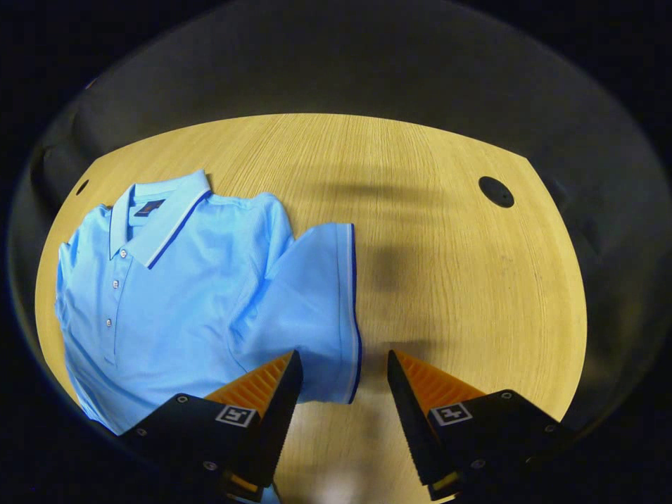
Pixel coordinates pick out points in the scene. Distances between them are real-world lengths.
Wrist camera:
The segment joining the spot at (350, 183) and the spot at (269, 404) has a length of 0.192 metres.
Looking through the camera, the spot at (217, 165) is about 0.212 metres away.
Relative to the camera, the spot at (269, 404) sits at a depth of 0.073 metres.
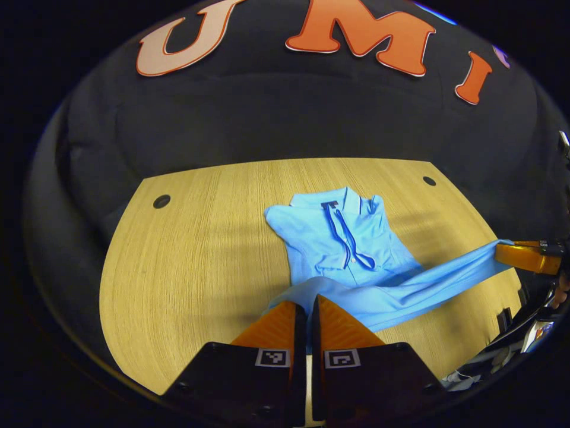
The segment joining the spot at (279, 227) and the spot at (285, 195) has a length of 0.127 metres.
Looking through the camera, the spot at (162, 306) is about 0.247 metres away.
Relative to the camera, the spot at (334, 182) sits at a depth of 0.511 metres.
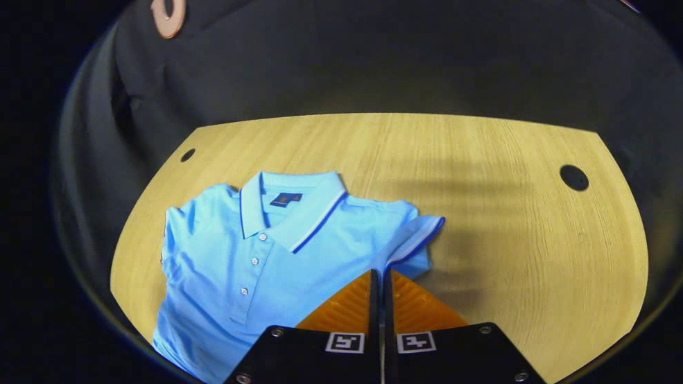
The segment joining the spot at (447, 66) and the spot at (481, 302) has a length of 0.318 metres.
Looking through the camera, the spot at (447, 66) is about 0.229 metres away.
Relative to the camera, the spot at (318, 87) sits at a depth of 0.348 metres.
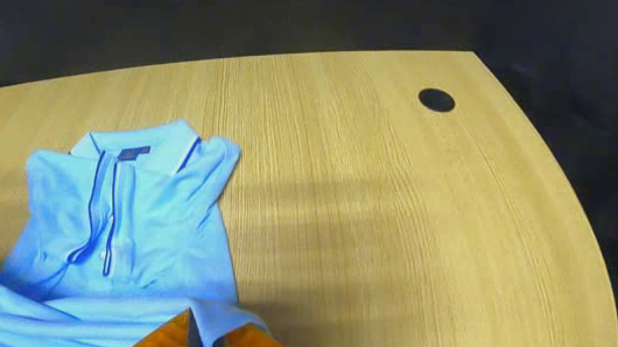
The segment joining the spot at (265, 127) and the spot at (337, 267) has a length of 0.216 metres.
Looking through the camera, the spot at (327, 260) is about 0.332 metres away.
Relative to the camera, the spot at (265, 127) sits at a depth of 0.451 metres.
